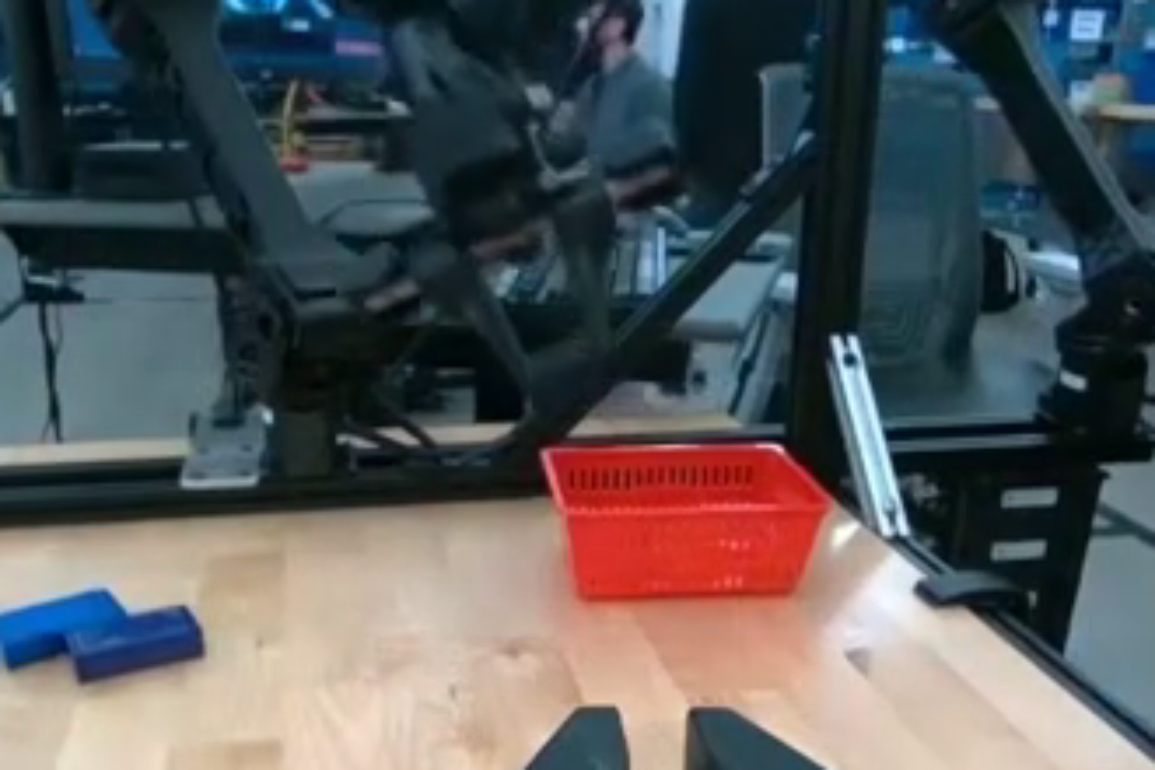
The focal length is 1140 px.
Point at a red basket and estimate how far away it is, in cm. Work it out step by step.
Location: (691, 519)
Opposite edges: (566, 524), (825, 517)
Size in the image = sqrt((825 - 566)**2 + (524 - 517)**2) = 259 px
Real size ~ 14.0 cm
Distance = focal length * real size / size in the image = 1140 * 14.0 / 259 = 61.6 cm
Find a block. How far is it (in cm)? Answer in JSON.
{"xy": [29, 628], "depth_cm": 55.3}
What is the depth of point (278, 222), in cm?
68.9
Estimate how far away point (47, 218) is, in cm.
108.7
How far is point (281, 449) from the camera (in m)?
0.748
